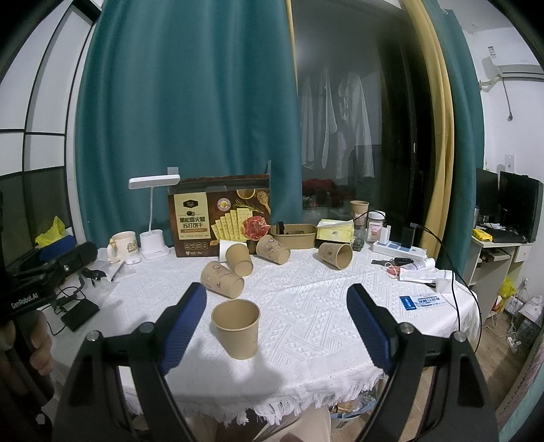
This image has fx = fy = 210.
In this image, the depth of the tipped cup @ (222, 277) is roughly 438 millimeters.
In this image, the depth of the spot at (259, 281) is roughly 519 millimeters.
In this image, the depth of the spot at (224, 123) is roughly 660 millimeters.
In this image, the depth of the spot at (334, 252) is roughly 548 millimeters.
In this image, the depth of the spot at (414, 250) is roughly 565 millimeters.
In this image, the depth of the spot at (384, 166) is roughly 1199 millimeters.
